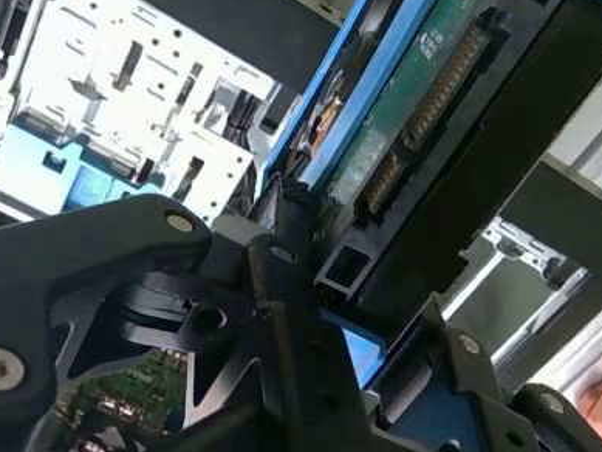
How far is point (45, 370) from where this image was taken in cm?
6.9

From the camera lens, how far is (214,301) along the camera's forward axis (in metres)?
0.11

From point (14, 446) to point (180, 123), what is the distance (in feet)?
0.88

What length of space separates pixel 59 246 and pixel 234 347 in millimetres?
36

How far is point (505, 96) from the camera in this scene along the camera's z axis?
0.358ft

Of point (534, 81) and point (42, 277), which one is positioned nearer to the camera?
point (42, 277)

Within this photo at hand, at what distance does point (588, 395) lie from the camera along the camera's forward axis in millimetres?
600

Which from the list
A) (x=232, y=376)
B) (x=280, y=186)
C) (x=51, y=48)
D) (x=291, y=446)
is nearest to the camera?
(x=291, y=446)

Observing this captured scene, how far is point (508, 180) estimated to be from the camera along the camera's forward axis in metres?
0.12

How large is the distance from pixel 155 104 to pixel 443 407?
0.25m

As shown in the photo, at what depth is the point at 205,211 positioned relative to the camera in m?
0.34

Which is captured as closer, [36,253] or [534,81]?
[36,253]

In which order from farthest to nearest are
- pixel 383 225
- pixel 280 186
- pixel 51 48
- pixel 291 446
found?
1. pixel 51 48
2. pixel 280 186
3. pixel 383 225
4. pixel 291 446

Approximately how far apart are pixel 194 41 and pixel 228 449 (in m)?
0.25

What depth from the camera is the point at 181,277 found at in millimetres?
106

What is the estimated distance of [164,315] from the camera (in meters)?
0.11

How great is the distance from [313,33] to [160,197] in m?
0.19

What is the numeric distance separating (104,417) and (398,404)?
19.14 inches

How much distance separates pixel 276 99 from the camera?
0.30 m

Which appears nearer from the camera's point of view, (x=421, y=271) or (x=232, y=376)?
(x=232, y=376)

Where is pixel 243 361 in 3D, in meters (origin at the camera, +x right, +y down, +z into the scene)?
(-0.009, 0.022, 0.096)

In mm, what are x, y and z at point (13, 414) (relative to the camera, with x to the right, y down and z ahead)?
(-30, 20, 62)

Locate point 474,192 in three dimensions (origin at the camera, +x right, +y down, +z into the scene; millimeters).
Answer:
(33, -6, 117)
